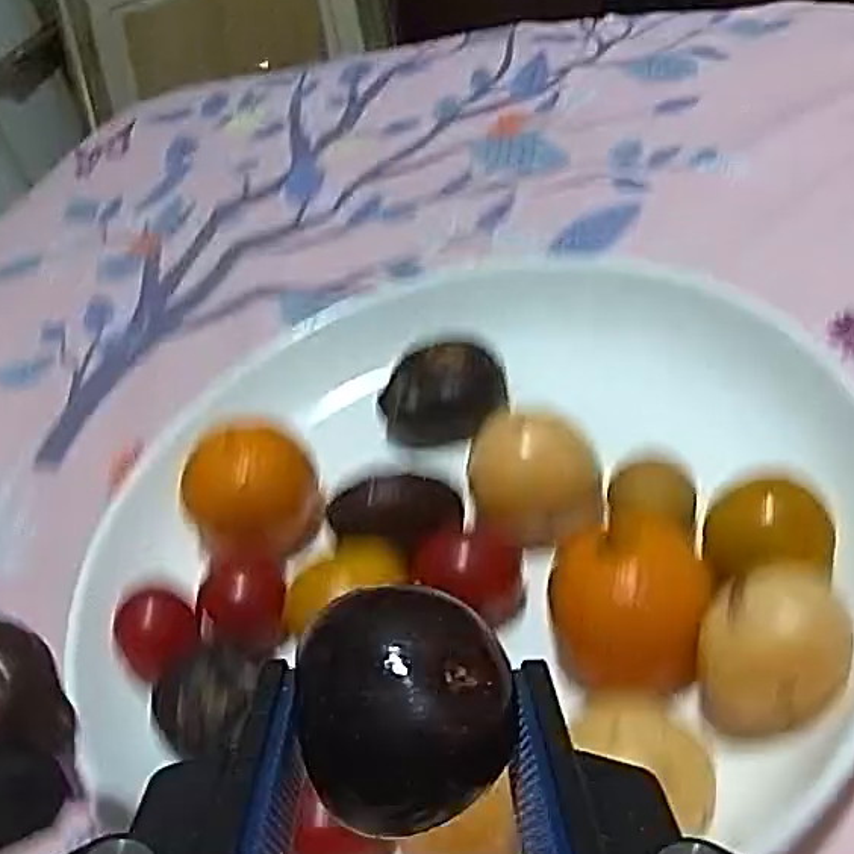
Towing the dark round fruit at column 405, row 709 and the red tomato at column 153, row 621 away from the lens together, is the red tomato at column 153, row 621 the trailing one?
no

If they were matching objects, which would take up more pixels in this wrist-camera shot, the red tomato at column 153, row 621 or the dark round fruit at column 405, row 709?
the dark round fruit

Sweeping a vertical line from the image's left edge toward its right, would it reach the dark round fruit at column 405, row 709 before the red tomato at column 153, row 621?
no

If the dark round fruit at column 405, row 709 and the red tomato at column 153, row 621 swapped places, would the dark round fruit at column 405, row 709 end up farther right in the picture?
no

